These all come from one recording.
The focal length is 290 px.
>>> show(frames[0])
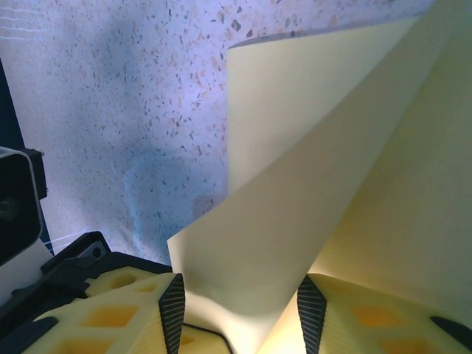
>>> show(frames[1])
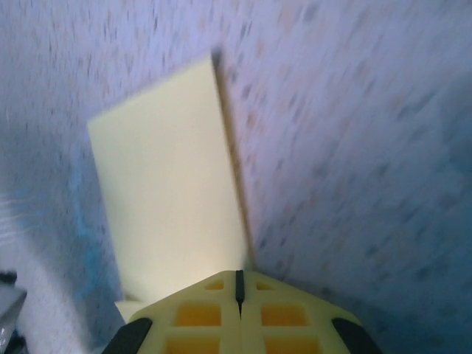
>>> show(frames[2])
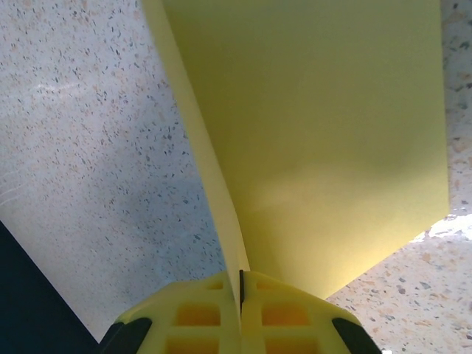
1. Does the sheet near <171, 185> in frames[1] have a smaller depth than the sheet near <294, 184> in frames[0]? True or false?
False
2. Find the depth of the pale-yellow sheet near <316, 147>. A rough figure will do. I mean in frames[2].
99 millimetres
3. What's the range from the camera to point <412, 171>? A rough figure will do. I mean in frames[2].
89 millimetres
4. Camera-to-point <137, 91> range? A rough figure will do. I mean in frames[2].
153 millimetres
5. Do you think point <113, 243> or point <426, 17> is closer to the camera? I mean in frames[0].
Point <426, 17>
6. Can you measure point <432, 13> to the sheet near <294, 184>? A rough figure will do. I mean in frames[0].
49 millimetres
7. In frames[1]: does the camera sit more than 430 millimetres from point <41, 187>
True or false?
False
